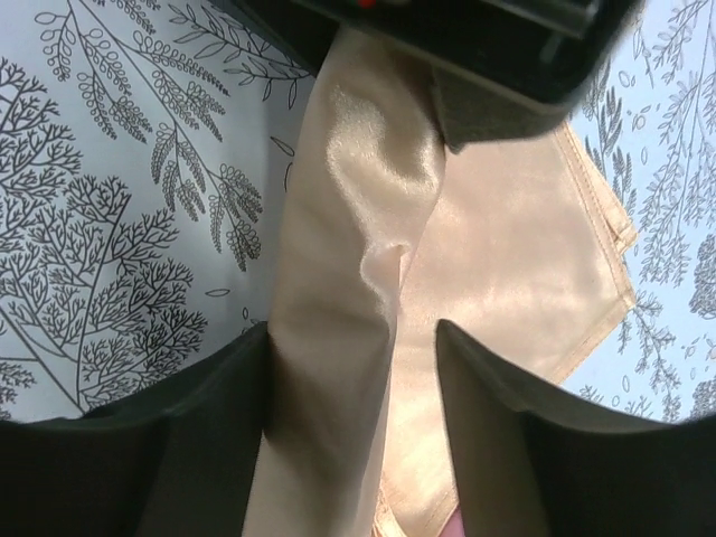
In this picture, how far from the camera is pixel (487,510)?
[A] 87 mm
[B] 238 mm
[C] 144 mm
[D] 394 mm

[A]

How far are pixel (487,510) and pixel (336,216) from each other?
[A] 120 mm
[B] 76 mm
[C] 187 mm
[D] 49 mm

[B]

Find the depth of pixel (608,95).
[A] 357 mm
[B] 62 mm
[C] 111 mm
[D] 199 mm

[D]

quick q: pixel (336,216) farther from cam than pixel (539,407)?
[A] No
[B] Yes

[B]

